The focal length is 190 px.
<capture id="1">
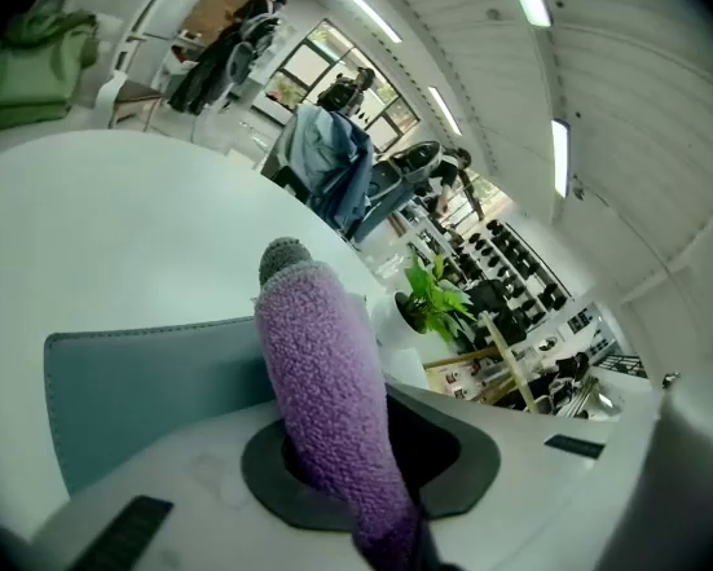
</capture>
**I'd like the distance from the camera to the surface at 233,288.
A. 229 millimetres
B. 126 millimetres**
B. 126 millimetres

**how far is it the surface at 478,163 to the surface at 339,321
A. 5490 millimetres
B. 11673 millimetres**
A. 5490 millimetres

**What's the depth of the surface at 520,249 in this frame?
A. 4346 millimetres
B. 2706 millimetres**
B. 2706 millimetres

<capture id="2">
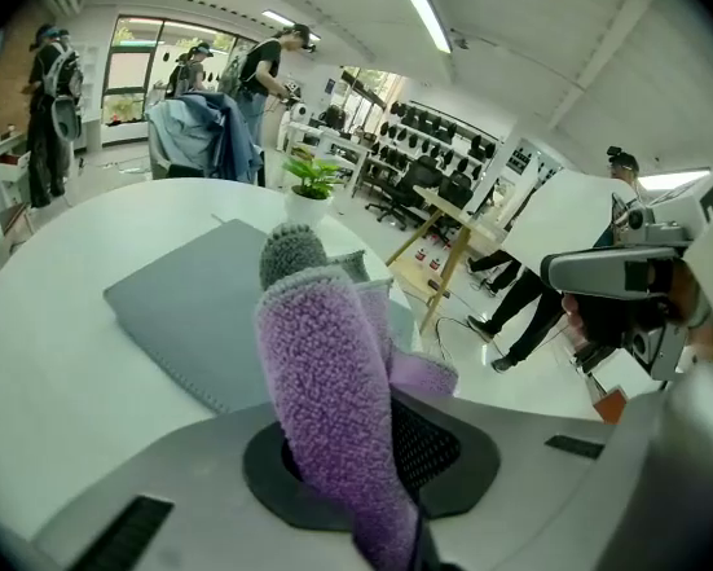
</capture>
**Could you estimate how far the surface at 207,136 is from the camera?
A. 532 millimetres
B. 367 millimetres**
A. 532 millimetres

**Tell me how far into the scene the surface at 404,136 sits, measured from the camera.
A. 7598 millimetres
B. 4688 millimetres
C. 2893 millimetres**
C. 2893 millimetres

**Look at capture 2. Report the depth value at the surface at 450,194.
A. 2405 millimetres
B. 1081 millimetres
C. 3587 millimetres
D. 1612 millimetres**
A. 2405 millimetres

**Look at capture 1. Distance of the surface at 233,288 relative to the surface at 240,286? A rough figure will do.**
5 millimetres

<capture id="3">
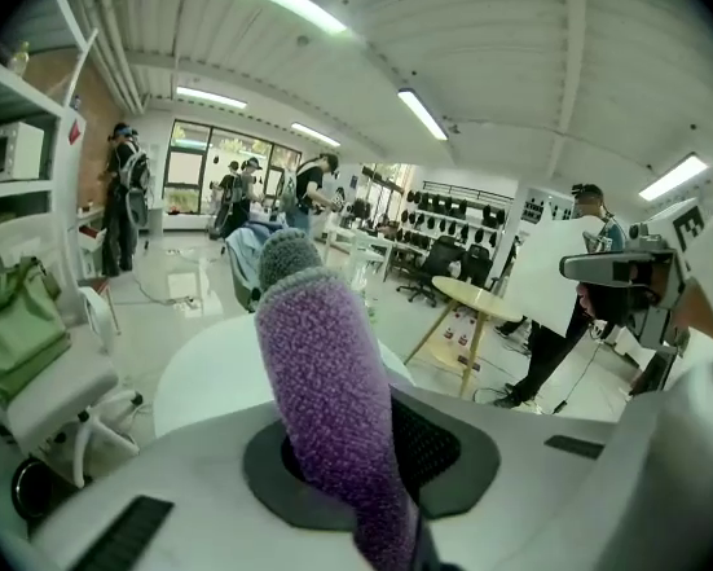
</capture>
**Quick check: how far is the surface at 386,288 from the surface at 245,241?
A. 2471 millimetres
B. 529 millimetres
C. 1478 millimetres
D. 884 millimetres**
A. 2471 millimetres

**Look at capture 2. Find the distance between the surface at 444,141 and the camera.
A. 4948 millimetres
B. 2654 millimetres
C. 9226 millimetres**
B. 2654 millimetres

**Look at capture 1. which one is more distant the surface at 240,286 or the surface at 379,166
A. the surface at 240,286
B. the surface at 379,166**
B. the surface at 379,166

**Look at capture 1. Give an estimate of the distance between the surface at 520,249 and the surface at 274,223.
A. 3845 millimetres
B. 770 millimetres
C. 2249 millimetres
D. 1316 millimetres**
A. 3845 millimetres

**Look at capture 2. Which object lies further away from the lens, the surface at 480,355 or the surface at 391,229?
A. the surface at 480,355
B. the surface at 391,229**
B. the surface at 391,229

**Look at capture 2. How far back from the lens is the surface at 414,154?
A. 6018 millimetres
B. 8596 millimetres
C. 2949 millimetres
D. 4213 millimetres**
C. 2949 millimetres

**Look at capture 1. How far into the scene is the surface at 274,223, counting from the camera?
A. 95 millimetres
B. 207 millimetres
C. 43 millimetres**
B. 207 millimetres

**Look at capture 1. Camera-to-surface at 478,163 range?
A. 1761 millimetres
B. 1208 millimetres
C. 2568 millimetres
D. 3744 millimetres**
D. 3744 millimetres

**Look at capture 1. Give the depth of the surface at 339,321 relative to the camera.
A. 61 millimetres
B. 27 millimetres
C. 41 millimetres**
A. 61 millimetres

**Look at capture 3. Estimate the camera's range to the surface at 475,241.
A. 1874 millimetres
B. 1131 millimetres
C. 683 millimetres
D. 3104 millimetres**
D. 3104 millimetres

